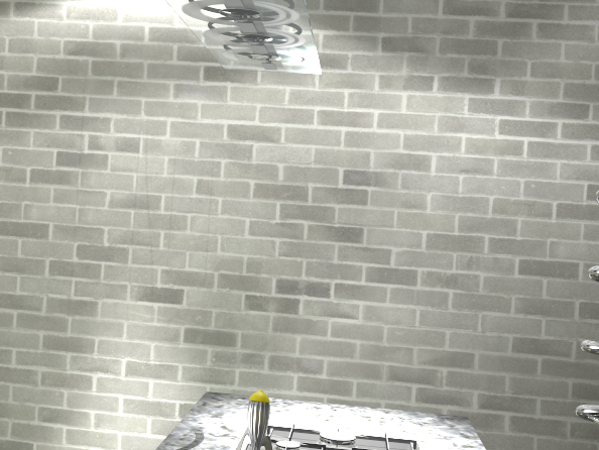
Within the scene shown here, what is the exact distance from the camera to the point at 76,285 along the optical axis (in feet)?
13.7

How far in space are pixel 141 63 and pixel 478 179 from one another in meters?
1.64

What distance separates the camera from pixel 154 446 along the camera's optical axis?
416 cm

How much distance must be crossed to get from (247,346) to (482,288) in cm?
109

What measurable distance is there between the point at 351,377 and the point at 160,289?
0.97m

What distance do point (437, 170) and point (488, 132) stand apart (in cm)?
28

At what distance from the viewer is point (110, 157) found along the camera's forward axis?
13.7 feet

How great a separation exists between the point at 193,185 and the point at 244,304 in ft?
1.98

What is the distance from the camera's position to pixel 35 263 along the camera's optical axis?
4.20 m

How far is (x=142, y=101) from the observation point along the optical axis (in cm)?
416

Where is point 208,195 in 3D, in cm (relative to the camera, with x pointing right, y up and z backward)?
(-43, 14, -414)

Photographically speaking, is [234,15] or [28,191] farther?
[28,191]

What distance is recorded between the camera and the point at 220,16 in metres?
1.94

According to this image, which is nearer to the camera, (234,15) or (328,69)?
(234,15)

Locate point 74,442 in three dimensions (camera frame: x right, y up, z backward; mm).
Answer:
(-1069, -1031, -4190)

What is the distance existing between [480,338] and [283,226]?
101 cm

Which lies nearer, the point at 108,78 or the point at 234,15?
the point at 234,15

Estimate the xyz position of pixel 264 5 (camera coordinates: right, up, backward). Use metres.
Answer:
(-0.07, 0.45, -1.82)

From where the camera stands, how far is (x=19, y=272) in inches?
166

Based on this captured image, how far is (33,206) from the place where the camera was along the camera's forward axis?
4.20 m

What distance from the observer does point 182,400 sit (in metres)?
4.16
